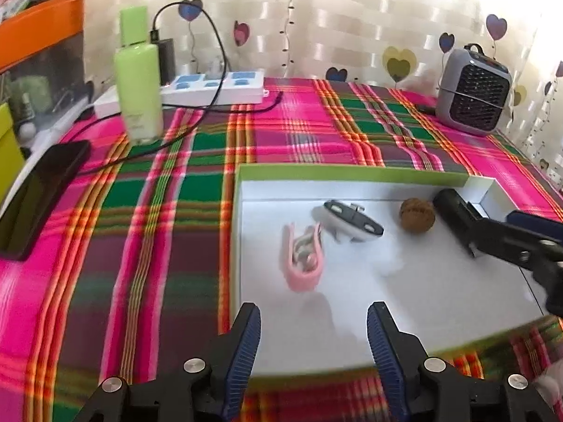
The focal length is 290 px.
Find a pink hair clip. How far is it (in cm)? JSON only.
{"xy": [304, 254], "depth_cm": 17.6}
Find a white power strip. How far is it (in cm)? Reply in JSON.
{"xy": [244, 85], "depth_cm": 33.4}
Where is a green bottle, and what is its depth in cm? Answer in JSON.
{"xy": [137, 62], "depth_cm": 20.0}
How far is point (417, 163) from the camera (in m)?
0.295
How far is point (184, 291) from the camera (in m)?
0.164
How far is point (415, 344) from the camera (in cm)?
8.6
